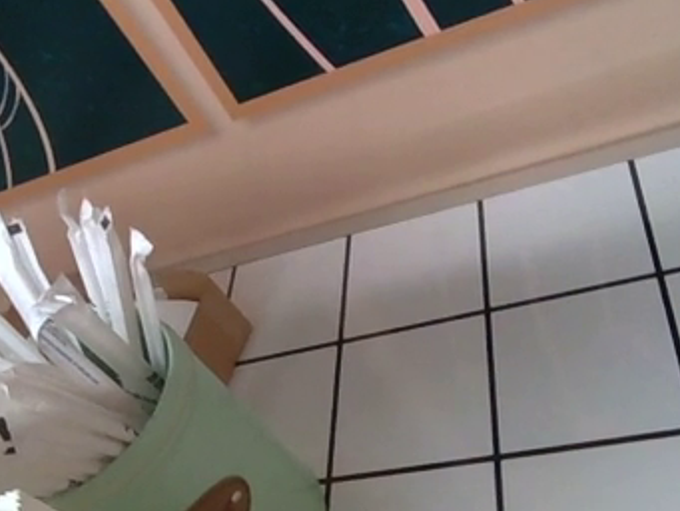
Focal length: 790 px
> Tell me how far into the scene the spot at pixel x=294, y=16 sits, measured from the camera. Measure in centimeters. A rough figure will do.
about 51 cm
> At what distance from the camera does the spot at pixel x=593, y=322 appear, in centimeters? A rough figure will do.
about 45 cm
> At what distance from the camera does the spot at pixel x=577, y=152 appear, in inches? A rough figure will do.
about 22 in
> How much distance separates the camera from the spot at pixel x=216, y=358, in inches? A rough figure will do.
about 21 in
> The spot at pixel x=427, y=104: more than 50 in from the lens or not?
no
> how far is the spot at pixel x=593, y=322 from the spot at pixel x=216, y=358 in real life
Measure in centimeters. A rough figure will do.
about 24 cm
